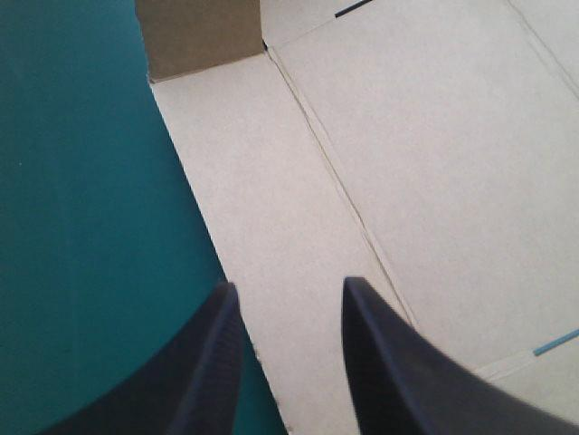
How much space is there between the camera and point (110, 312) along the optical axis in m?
0.321

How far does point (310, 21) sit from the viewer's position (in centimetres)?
35.5

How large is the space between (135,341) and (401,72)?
27.1 centimetres

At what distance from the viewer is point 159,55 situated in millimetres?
329

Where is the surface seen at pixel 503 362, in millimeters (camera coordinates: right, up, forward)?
(132, -102, 275)

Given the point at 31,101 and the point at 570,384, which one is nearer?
the point at 570,384

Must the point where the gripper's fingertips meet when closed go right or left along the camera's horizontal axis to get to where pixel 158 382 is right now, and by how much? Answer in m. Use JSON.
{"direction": "left", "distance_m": 0.022}

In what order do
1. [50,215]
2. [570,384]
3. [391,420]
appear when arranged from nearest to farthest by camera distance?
[391,420] < [570,384] < [50,215]

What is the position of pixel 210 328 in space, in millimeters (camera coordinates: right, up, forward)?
(-15, -27, 91)

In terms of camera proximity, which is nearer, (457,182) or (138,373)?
(138,373)

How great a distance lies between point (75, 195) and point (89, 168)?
0.023 metres

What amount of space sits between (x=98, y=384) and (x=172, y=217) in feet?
0.404

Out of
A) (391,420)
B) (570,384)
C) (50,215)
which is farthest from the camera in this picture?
(50,215)

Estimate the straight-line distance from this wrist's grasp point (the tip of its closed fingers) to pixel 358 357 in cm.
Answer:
2.6

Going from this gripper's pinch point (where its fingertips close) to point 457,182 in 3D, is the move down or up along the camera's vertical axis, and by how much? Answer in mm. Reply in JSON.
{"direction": "up", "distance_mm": 40}

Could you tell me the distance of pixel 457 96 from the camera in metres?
0.322

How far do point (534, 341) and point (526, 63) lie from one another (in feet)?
0.617

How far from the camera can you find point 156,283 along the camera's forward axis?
32.2 cm

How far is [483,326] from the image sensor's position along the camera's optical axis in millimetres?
282

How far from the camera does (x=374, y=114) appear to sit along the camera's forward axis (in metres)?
0.328

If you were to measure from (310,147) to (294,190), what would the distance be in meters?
0.035

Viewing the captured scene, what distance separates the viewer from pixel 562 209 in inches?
11.53

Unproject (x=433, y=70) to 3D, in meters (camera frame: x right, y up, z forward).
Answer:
(0.108, 0.092, 0.329)

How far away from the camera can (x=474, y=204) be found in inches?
11.88

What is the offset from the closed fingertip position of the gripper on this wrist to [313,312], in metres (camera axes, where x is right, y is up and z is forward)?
(0.017, -0.046, 0.177)

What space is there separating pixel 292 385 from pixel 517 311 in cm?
14.7

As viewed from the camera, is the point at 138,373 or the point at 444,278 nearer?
the point at 138,373
